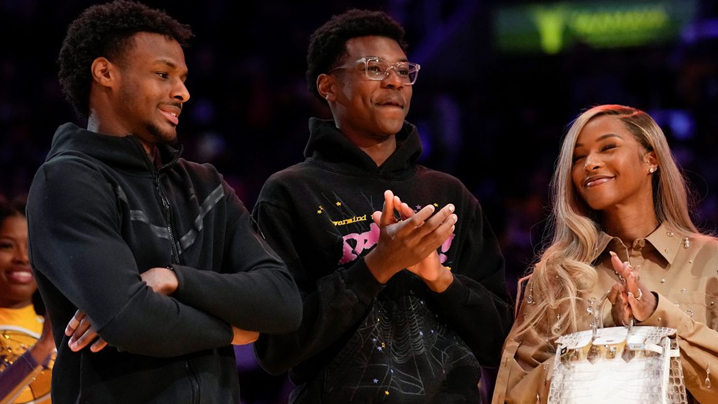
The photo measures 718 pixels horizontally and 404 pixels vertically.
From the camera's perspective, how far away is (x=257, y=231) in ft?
23.7

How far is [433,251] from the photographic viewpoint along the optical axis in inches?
282

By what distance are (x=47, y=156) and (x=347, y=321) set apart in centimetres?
124

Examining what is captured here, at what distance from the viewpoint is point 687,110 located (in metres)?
22.1

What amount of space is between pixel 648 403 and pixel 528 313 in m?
1.30

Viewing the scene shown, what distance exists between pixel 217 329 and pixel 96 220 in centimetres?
47

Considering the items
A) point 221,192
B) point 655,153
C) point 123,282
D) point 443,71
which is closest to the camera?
point 123,282

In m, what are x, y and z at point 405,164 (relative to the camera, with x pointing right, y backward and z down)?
(0.18, -8.19, -0.15)

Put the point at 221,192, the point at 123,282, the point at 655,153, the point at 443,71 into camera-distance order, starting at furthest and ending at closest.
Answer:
the point at 443,71, the point at 655,153, the point at 221,192, the point at 123,282

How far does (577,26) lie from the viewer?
2644 centimetres

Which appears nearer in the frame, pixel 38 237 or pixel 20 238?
pixel 38 237

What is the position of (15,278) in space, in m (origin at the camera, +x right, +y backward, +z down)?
(-1.45, -9.00, 0.33)

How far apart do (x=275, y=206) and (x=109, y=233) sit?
6.07 feet

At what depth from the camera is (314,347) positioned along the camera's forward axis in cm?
723

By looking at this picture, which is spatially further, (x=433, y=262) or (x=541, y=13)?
(x=541, y=13)

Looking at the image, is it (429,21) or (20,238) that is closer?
(20,238)

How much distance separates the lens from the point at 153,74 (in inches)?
262

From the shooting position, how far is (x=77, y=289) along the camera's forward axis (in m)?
5.70

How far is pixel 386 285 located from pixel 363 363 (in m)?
0.47

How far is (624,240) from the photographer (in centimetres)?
805

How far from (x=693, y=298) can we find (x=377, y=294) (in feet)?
3.63

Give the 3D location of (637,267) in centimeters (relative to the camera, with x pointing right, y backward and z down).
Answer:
(101, -766, 24)

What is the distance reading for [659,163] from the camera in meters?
8.21
